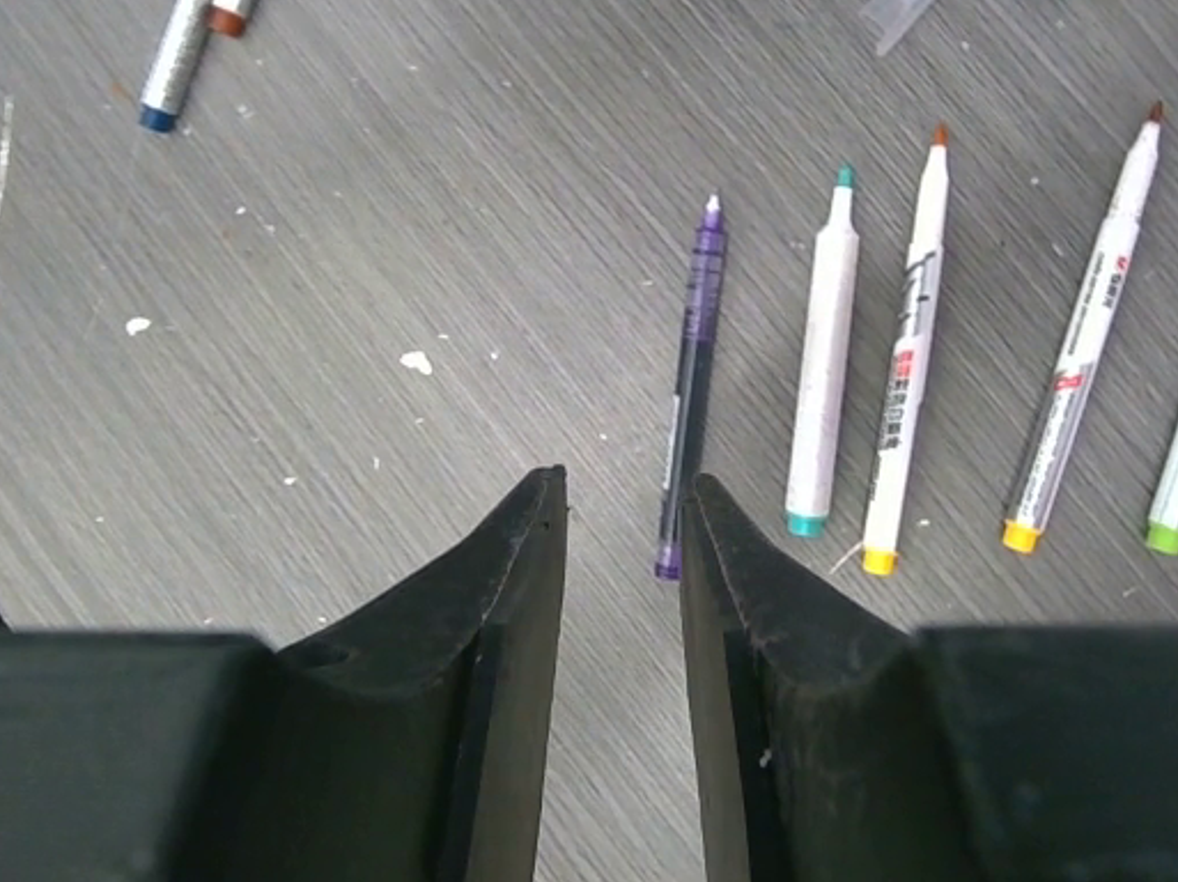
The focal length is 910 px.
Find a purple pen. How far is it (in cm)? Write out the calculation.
Position in the image: (708, 256)
Edges: (668, 580), (717, 197)
Size in the image = sqrt((717 - 668)^2 + (580 - 197)^2) = 386 px
True size: about 12.0 cm
Distance from the camera = focal length * true size / size in the image = 910 * 12.0 / 386 = 28.3 cm
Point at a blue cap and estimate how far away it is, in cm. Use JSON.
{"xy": [157, 120], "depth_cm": 30.6}
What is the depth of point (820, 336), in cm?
27.2
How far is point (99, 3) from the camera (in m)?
0.32
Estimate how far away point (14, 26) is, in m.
0.32
